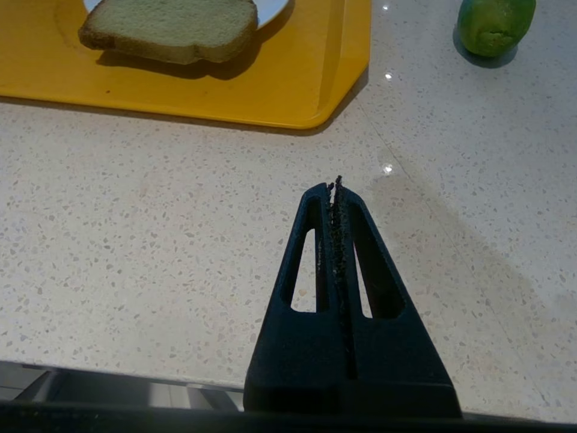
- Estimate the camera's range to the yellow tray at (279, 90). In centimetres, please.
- 34.1 centimetres
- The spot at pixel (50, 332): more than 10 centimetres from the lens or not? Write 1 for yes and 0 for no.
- 1
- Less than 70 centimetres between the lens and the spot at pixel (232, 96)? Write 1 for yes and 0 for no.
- 1
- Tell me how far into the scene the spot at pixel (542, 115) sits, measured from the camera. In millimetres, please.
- 340 millimetres
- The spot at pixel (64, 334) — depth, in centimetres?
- 23.7 centimetres
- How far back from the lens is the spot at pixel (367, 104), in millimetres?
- 338 millimetres
